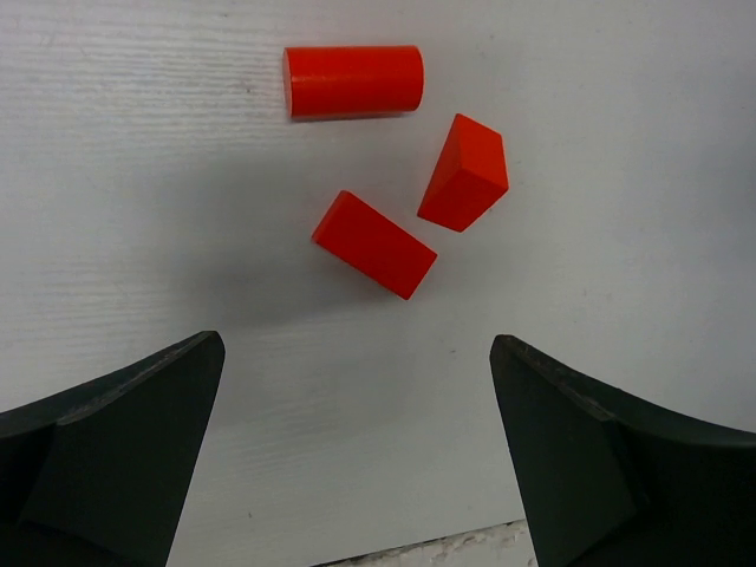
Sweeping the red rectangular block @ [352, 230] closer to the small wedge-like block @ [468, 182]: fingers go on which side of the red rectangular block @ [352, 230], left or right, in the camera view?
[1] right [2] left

[2]

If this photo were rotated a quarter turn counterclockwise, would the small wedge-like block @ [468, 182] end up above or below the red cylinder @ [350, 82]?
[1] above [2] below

[1]

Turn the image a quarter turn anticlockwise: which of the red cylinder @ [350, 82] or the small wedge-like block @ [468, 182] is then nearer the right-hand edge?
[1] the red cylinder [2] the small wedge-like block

[2]

